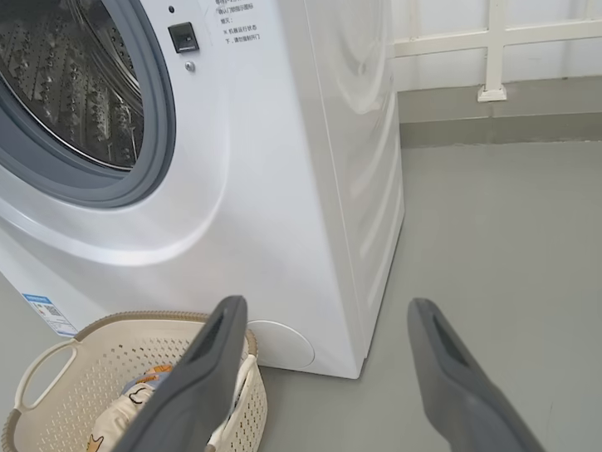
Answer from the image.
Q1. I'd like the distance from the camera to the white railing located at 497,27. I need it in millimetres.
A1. 965 millimetres.

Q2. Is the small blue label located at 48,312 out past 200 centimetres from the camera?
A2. No.

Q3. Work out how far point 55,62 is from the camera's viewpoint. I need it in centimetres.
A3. 57.8 centimetres.

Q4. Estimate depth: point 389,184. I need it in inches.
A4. 26.1 inches.

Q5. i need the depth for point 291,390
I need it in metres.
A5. 0.571 metres.

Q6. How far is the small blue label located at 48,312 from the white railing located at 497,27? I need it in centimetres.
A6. 111.8 centimetres.

